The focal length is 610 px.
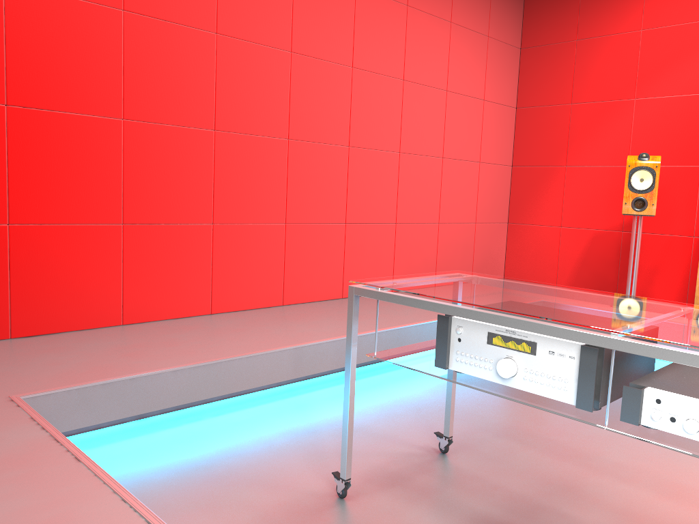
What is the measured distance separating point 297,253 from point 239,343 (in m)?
1.08

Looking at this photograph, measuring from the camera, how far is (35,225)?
2663 millimetres

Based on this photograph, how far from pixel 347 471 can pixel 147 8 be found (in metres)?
2.34

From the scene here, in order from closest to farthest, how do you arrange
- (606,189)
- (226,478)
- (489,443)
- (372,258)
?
(226,478)
(489,443)
(372,258)
(606,189)

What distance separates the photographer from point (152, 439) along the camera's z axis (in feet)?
7.43

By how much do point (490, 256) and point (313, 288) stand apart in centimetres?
202

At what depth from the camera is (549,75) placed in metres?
5.03

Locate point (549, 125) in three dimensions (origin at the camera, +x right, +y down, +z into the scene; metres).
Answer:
(1.67, -1.14, 5.05)

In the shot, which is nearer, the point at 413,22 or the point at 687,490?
the point at 687,490

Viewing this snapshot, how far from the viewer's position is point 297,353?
108 inches

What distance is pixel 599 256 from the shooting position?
4797mm

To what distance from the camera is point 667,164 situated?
4.41 metres

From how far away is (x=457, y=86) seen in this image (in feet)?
15.3

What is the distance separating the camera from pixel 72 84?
2.70 metres

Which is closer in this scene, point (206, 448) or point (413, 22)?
point (206, 448)

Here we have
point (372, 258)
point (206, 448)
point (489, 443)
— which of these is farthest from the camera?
point (372, 258)

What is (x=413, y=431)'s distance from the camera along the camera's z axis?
8.05ft

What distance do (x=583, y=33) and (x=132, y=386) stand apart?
4352 mm

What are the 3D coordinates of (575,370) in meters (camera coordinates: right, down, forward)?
(0.50, 0.24, 1.35)

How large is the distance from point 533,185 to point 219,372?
142 inches

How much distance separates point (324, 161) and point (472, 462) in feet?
7.18

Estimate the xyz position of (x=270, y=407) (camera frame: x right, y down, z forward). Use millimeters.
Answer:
(-345, 639, 2652)

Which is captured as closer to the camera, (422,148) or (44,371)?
(44,371)
